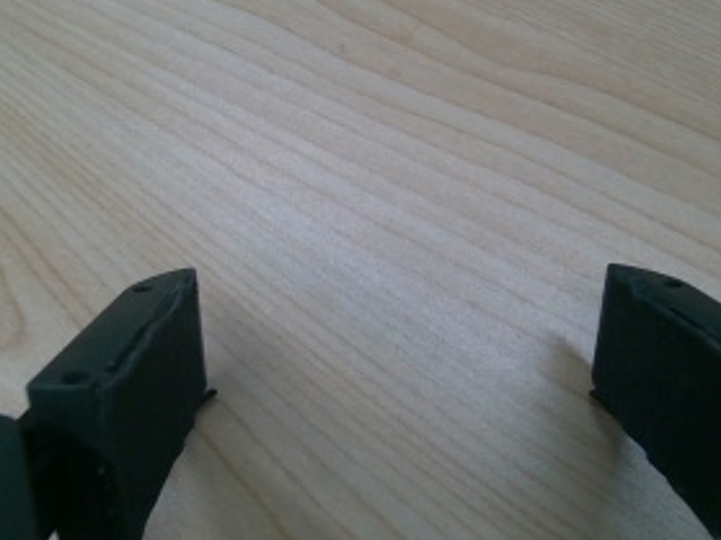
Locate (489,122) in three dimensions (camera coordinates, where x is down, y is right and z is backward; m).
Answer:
(-0.036, 0.031, -0.136)

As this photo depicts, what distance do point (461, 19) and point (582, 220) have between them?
7.0cm

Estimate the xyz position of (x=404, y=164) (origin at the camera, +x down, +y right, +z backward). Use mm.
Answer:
(-25, 10, -130)

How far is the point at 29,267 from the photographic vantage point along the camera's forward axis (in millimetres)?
116

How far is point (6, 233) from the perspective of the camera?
0.393ft

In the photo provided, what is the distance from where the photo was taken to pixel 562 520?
94 millimetres

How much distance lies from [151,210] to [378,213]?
50 mm

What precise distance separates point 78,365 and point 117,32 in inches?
4.81

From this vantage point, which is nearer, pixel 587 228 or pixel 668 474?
pixel 668 474

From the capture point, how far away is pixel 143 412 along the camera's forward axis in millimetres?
67

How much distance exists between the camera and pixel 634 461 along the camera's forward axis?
0.10 metres

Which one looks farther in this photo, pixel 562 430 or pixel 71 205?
pixel 71 205

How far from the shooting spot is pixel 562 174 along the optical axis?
0.13 meters

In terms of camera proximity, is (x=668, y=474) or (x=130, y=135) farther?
(x=130, y=135)

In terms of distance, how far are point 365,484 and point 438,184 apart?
2.59 inches

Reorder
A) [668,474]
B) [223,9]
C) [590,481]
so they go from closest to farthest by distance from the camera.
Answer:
[668,474], [590,481], [223,9]

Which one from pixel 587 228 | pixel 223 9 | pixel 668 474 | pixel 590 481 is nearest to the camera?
pixel 668 474

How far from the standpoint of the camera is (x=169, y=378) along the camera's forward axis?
0.07 m

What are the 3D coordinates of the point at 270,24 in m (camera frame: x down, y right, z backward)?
(-0.068, -0.025, -0.153)

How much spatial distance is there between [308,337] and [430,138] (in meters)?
0.06

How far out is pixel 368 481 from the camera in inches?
3.81

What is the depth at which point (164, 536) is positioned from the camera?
0.09m

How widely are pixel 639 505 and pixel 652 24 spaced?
127 millimetres
